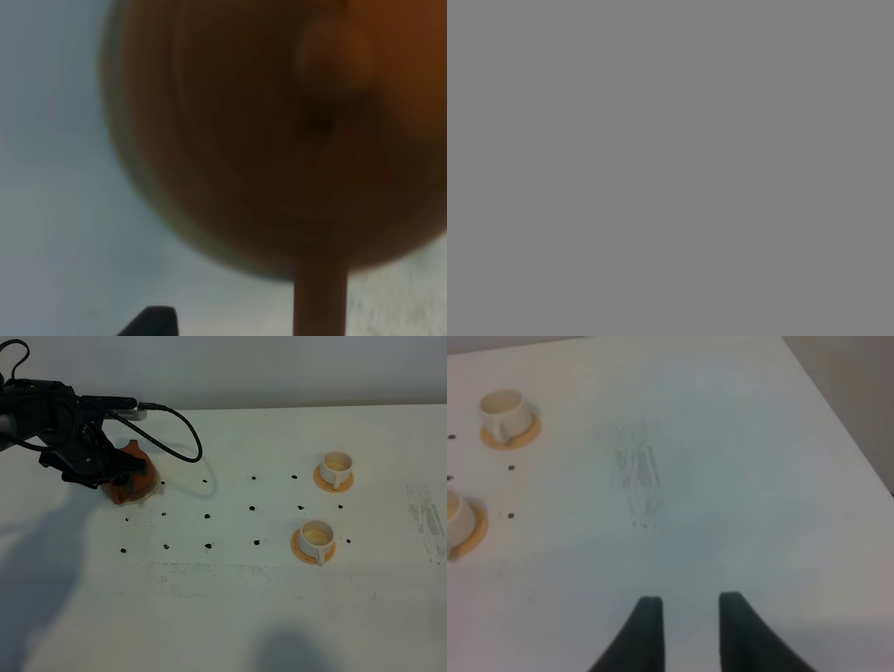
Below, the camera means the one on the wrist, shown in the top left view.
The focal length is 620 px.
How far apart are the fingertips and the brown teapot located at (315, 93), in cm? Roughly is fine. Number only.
5
